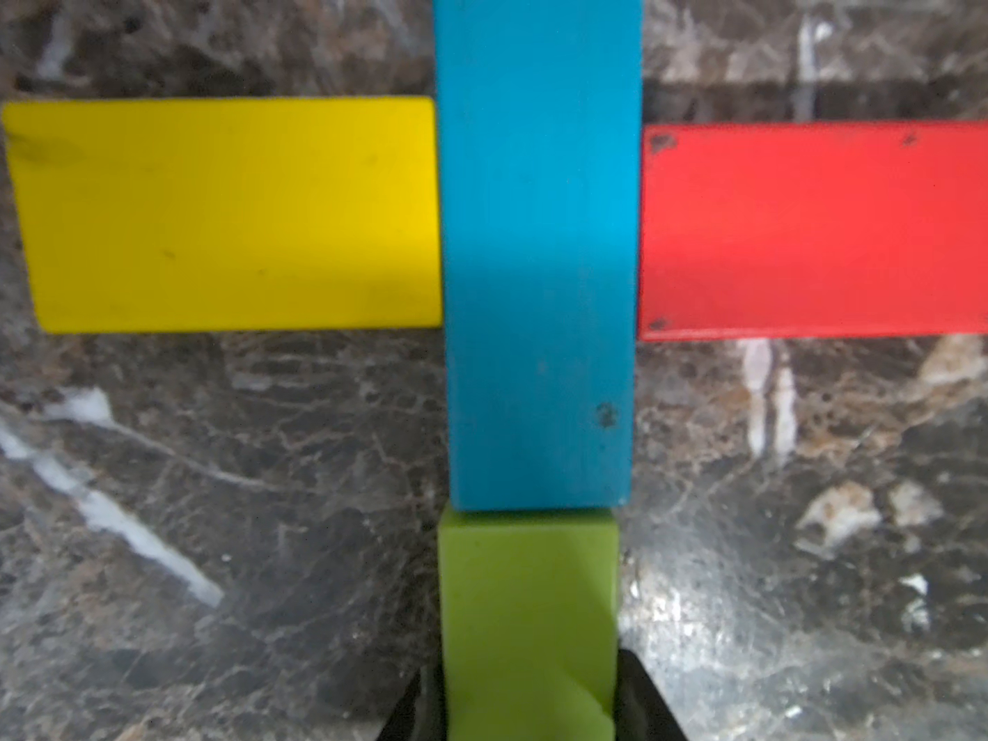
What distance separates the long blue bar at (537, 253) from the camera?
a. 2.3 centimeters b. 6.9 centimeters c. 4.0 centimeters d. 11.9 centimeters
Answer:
b.
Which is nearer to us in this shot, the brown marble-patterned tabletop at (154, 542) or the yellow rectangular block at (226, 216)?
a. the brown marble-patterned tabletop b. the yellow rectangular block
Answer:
b.
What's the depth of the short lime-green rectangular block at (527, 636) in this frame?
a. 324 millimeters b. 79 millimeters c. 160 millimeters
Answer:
b.
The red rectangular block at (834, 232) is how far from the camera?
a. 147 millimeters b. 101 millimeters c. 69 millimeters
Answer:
c.
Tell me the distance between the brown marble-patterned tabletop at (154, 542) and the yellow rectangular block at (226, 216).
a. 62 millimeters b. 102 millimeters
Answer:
a.
